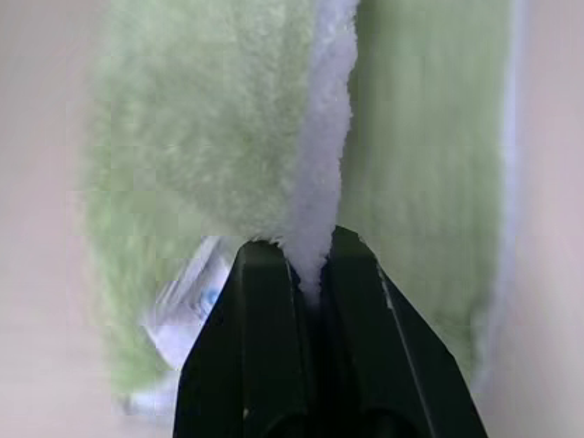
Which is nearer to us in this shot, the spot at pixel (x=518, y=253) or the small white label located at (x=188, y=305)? The small white label located at (x=188, y=305)
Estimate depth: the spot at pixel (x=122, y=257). 124 mm
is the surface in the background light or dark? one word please light
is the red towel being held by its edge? the towel is actually light green with a white edge, and yes, it's held by that edge.
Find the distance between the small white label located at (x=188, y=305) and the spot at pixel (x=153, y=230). 18 mm
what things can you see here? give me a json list ["towel", "white tag", "gripper"]
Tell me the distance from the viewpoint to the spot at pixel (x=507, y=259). 175 mm
